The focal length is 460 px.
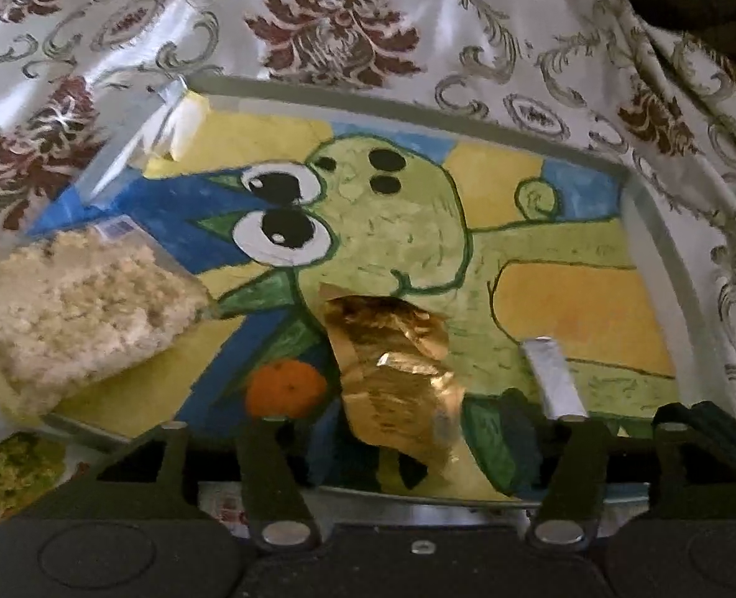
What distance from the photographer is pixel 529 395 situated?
21.4cm

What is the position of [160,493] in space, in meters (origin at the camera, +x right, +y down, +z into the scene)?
(-0.036, 0.033, 0.068)

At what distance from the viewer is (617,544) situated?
51mm

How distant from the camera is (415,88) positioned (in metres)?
0.38

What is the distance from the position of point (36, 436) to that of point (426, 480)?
16.8cm

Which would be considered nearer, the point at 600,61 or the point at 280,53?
the point at 280,53

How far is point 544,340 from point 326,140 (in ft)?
0.64

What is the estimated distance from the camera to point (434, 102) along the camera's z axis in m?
0.37

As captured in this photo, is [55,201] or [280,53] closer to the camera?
[55,201]

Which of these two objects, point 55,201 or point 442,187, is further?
point 442,187

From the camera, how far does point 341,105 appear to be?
1.020ft

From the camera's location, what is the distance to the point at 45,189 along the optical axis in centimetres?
21.0

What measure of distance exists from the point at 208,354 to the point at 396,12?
373 millimetres

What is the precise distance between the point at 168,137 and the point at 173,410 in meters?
0.19

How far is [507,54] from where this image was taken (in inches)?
16.36

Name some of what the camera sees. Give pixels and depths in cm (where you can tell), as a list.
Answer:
- slim silver packet [552,372]: 21.7 cm
- shallow tray [661,257]: 26.7 cm
- gold foil snack packet [397,375]: 19.4 cm
- painted orange circle [285,388]: 17.3 cm
- clear-wrapped puffed rice cake [77,312]

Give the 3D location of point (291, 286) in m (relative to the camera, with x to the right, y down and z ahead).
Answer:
(-0.039, -0.006, 0.237)

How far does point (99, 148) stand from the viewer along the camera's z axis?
243 mm
